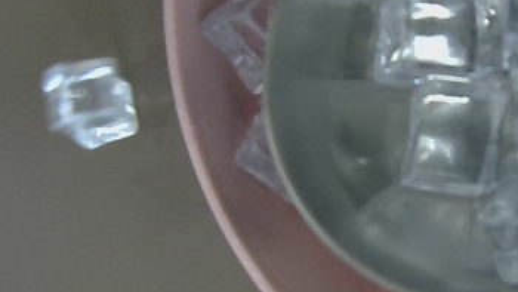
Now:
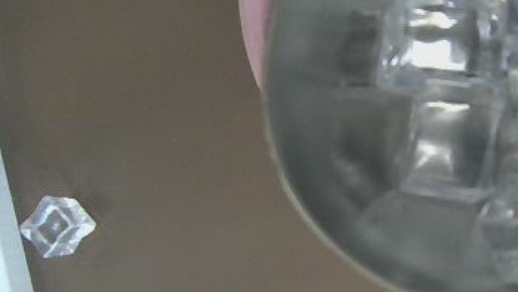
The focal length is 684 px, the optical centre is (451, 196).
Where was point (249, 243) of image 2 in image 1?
[179, 270]
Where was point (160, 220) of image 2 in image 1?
[64, 221]
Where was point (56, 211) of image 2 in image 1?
out of view
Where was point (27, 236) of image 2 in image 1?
out of view
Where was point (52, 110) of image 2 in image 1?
out of view
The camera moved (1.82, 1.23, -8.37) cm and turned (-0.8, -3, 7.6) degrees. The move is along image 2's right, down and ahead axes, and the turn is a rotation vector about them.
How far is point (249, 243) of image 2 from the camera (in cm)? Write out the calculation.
Match in image 1: (179, 270)
Lens distortion: small
Corrected for the turn = (179, 270) rotated by (0.8, 3, -7.6) degrees = (231, 291)
Shift in y = 291 - 243 = 48 px
Pixels from centre = 291 - 196 = 95 px
Depth = (focal length * move down - pixels from centre * move ahead) / shift = (684 * 1.23 - 95 * (-8.37)) / 48 = (841.32 - (-795.15)) / 48 = 1636.47 / 48 = 34.1 cm
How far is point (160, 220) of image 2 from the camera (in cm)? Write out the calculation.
Match in image 1: (64, 221)
Lens distortion: small
Corrected for the turn = (64, 221) rotated by (0.8, 3, -7.6) degrees = (116, 258)
Shift in x = 116 - 160 = -44 px
Pixels from centre = 116 - 451 = -335 px
Depth = (focal length * move right - pixels from centre * move ahead) / shift = (684 * 1.82 - (-335) * (-8.37)) / (-44) = (1244.88 - 2803.95) / (-44) = -1559.07 / (-44) = 35.4 cm
